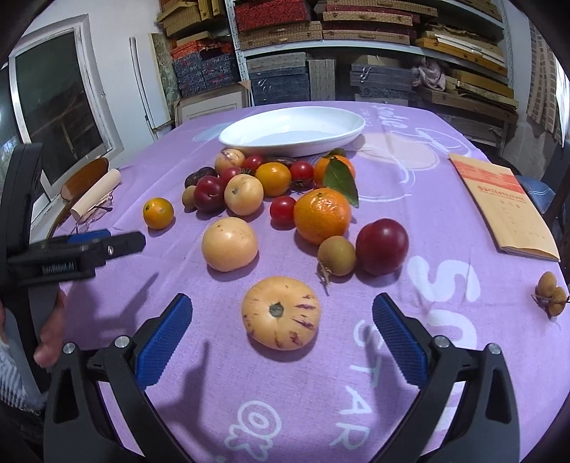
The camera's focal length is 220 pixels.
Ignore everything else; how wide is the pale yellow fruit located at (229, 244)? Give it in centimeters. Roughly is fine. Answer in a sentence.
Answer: The pale yellow fruit located at (229, 244) is approximately 4 cm in width.
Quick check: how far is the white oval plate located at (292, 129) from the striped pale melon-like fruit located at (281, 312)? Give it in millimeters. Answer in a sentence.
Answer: The straight-line distance between the white oval plate located at (292, 129) and the striped pale melon-like fruit located at (281, 312) is 383 mm.
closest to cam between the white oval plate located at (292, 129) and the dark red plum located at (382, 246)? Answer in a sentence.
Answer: Of the white oval plate located at (292, 129) and the dark red plum located at (382, 246), the lower depth value goes to the dark red plum.
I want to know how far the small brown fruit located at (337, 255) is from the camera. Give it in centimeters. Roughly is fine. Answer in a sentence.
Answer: From the lens, the small brown fruit located at (337, 255) is about 15 cm away.
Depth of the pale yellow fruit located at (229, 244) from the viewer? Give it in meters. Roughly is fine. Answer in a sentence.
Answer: From the lens, the pale yellow fruit located at (229, 244) is about 0.16 m away.
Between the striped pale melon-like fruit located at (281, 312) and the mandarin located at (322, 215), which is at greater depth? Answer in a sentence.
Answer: Between the striped pale melon-like fruit located at (281, 312) and the mandarin located at (322, 215), the greater distance from the camera belongs to the mandarin.
